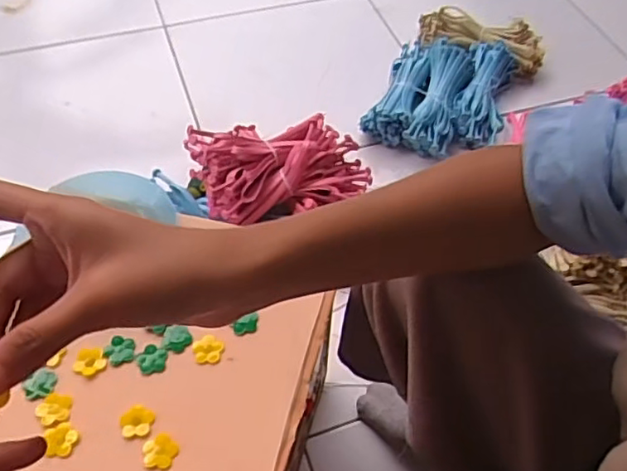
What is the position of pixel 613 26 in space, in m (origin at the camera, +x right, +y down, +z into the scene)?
(0.686, -0.478, 1.356)

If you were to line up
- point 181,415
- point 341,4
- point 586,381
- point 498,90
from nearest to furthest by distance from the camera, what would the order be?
point 586,381 → point 181,415 → point 498,90 → point 341,4

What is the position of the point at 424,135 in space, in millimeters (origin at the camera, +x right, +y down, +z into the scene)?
(162, -146, 877)

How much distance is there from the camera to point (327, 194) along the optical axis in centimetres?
81.0

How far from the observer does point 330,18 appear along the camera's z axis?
1108 mm

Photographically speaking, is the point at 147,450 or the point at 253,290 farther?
the point at 147,450

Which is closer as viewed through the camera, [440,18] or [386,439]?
[386,439]

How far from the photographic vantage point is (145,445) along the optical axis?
0.437m

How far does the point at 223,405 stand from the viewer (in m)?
0.457

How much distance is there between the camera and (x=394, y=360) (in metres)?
0.424

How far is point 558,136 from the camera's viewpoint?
12.89 inches

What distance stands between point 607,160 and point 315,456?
1.593ft

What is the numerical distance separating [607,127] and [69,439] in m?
0.407

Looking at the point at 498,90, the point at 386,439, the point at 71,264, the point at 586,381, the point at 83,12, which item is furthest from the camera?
the point at 83,12

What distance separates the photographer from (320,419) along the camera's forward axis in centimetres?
69.2

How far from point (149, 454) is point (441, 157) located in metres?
0.620

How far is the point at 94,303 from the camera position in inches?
9.20

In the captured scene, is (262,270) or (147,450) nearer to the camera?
(262,270)

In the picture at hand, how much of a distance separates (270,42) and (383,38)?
0.215 metres

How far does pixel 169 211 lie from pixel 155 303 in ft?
1.051

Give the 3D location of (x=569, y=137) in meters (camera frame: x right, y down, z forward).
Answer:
(0.139, -0.053, 0.322)

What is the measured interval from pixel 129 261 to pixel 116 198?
33.0 cm

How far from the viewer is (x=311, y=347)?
1.555 ft
